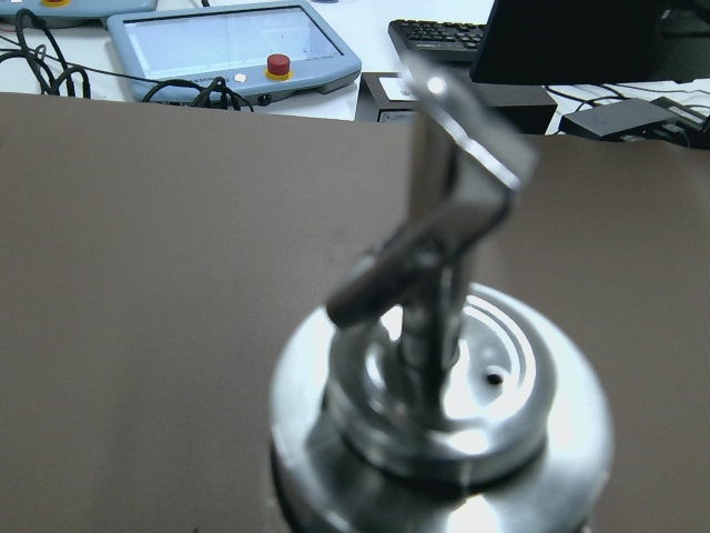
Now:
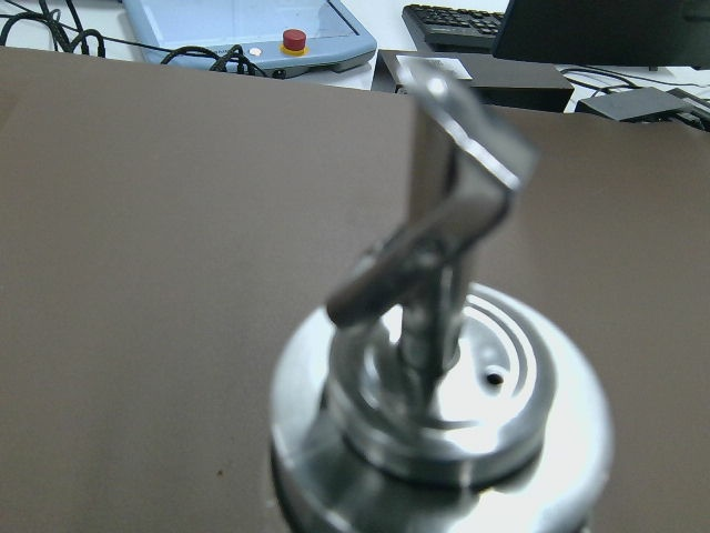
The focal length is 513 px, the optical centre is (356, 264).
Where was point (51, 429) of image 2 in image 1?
[34, 489]
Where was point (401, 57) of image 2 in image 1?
[383, 79]
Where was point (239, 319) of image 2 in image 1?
[218, 367]
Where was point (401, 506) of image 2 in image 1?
moved
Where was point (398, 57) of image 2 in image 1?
[381, 79]
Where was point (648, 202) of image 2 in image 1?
[628, 226]
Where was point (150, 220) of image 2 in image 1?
[131, 267]
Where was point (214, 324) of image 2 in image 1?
[194, 374]
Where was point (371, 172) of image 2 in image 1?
[351, 207]
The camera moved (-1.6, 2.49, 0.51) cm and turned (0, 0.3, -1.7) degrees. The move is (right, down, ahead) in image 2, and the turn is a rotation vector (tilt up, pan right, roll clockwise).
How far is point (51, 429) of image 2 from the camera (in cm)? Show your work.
In image 1: (34, 489)
Lens distortion: small
With the camera's turn undone = (34, 489) rotated by (0, -0.3, 1.7) degrees = (24, 480)
Disparity in y = 480 - 429 = 51 px
Pixels from centre = 480 - 264 = 216 px
Depth = (focal length * move down - pixels from centre * move ahead) / disparity = (513 * 2.49 - 216 * 0.51) / 51 = (1277.37 - 110.16) / 51 = 1167.21 / 51 = 22.9 cm
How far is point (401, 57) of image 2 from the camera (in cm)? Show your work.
In image 1: (383, 79)
Lens distortion: small
With the camera's turn undone = (383, 79) rotated by (0, -0.3, 1.7) degrees = (386, 80)
Disparity in y = 80 - 57 = 23 px
Pixels from centre = 80 - 264 = -184 px
Depth = (focal length * move down - pixels from centre * move ahead) / disparity = (513 * 2.49 - (-184) * 0.51) / 23 = (1277.37 - (-93.84)) / 23 = 1371.21 / 23 = 59.6 cm
